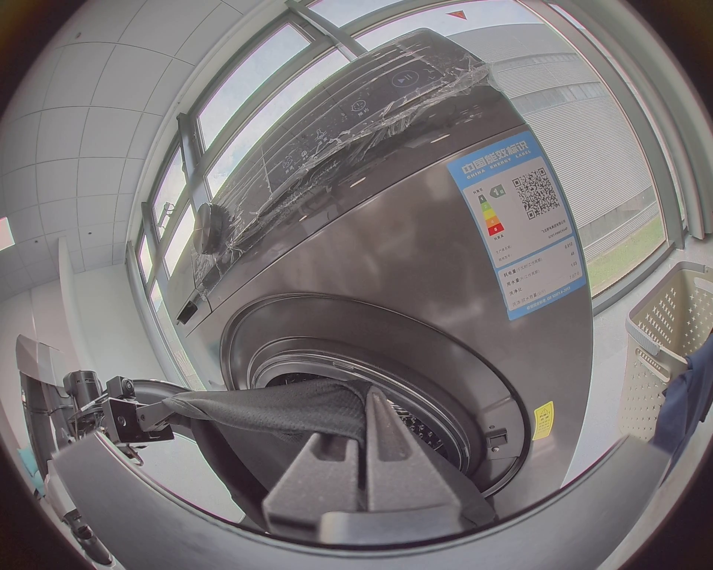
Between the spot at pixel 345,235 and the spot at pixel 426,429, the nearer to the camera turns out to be the spot at pixel 345,235.
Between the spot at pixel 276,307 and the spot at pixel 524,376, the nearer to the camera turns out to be the spot at pixel 524,376.
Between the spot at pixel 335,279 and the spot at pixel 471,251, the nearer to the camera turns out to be the spot at pixel 471,251.
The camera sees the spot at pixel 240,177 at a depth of one hundred sixty-four millimetres.
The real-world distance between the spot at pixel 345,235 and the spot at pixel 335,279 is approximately thirty-five millimetres.
